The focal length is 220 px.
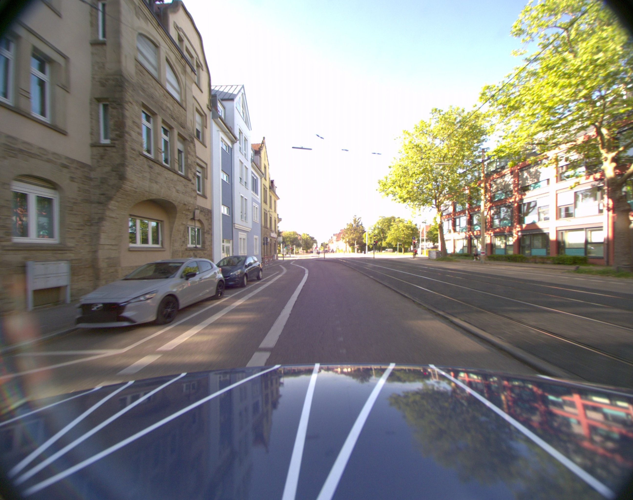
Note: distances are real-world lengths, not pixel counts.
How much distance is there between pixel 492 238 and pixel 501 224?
205 centimetres

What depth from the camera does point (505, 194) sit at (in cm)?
2513

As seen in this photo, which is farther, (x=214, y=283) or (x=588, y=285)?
(x=588, y=285)

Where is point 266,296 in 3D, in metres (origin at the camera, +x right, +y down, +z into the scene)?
(-1.97, 1.70, 8.50)

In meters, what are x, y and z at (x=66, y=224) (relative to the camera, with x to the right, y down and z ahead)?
(-7.88, -0.86, 6.96)

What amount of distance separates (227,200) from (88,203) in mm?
11345

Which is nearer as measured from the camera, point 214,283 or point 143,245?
point 214,283

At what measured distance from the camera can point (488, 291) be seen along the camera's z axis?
7.44 m

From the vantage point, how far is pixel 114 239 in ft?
27.2

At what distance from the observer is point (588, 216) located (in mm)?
17218

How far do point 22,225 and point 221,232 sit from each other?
10922 mm

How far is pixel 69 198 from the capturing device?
278 inches

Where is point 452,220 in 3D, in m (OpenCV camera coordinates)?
(21.15, -5.02, 34.80)

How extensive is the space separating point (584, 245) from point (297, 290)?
23532 mm

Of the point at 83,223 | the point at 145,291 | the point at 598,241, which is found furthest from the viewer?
the point at 598,241

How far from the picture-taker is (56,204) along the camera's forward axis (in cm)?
688

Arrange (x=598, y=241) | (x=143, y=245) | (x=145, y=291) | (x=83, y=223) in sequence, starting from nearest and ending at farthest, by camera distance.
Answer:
(x=145, y=291)
(x=83, y=223)
(x=143, y=245)
(x=598, y=241)

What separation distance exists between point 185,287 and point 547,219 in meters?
29.6

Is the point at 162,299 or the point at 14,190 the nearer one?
the point at 162,299

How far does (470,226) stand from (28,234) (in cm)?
3830

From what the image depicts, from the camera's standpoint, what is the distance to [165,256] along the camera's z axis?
11102 millimetres

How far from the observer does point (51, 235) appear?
6.80m

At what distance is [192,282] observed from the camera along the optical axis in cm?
593
